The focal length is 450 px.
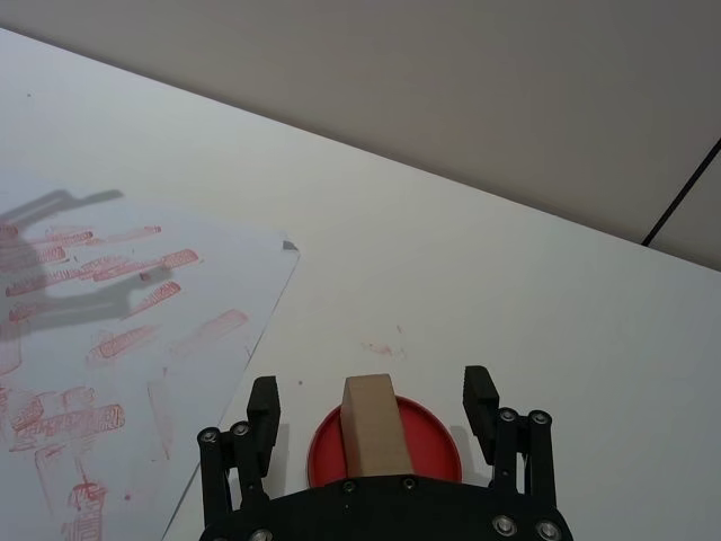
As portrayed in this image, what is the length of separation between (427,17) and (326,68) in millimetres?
96

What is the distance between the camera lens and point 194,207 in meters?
0.310

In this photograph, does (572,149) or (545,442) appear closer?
(545,442)

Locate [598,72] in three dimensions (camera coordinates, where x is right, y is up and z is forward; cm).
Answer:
(15.5, 12.8, 28.4)

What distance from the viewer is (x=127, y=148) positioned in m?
0.347

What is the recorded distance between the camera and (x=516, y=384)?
245mm

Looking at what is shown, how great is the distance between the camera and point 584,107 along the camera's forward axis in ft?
0.987

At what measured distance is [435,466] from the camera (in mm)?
193

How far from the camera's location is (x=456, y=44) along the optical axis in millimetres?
312

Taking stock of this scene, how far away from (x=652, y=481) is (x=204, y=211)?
0.306 metres

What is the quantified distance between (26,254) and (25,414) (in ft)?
0.353

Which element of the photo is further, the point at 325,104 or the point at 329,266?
the point at 325,104

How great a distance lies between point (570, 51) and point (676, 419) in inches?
9.07

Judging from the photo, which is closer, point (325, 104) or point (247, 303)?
point (247, 303)

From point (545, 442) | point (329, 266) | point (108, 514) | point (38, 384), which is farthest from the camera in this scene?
point (329, 266)

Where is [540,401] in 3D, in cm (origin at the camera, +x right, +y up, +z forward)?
(9.8, -7.1, 24.0)

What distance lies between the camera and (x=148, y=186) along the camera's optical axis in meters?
0.319

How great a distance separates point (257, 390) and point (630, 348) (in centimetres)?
22.7

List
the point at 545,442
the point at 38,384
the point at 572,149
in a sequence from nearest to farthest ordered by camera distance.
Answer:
the point at 545,442
the point at 38,384
the point at 572,149

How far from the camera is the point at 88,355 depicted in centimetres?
22.5

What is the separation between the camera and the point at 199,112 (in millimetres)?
395

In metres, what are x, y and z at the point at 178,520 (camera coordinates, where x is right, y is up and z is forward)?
(-0.074, -0.102, 0.181)

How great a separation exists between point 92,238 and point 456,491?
10.58 inches
